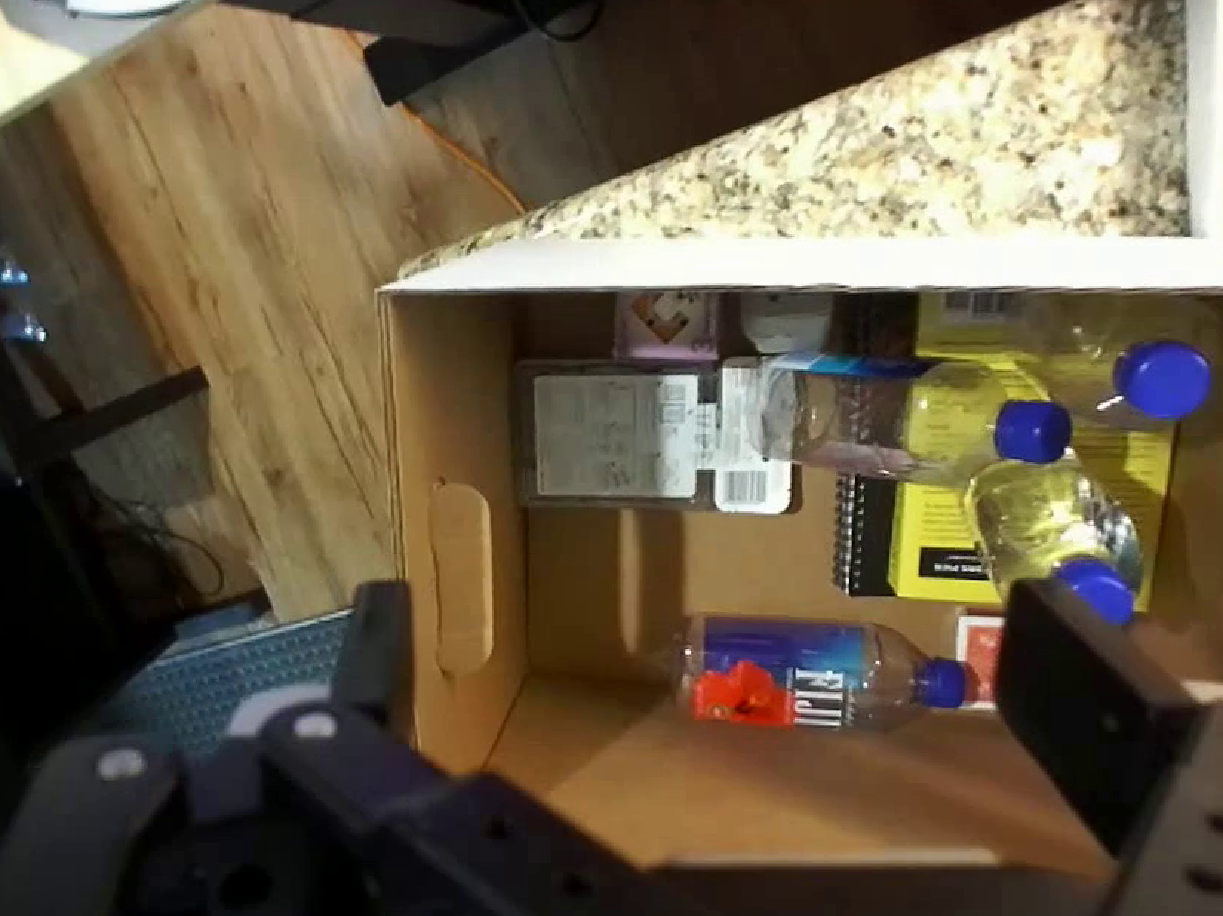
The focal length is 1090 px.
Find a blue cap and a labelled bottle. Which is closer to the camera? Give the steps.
Blue cap: at (1159, 375), depth ≈ 42.9 cm
Labelled bottle: at (777, 672), depth ≈ 68.2 cm
Depths: 42.9 < 68.2
Closer: blue cap
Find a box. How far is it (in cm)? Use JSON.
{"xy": [553, 590], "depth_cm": 75.7}
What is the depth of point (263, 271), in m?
1.651
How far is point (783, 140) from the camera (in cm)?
63.8
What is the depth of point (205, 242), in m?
1.657
